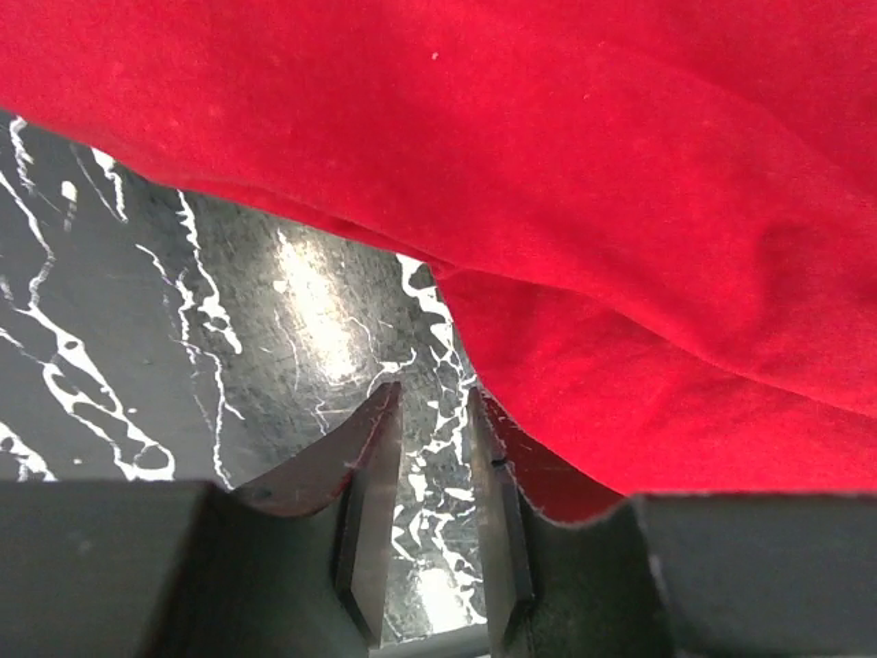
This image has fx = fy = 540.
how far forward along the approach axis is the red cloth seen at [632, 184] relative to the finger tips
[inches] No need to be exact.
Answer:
3 in
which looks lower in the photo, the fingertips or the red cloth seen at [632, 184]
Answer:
the fingertips
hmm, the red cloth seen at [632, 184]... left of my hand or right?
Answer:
right
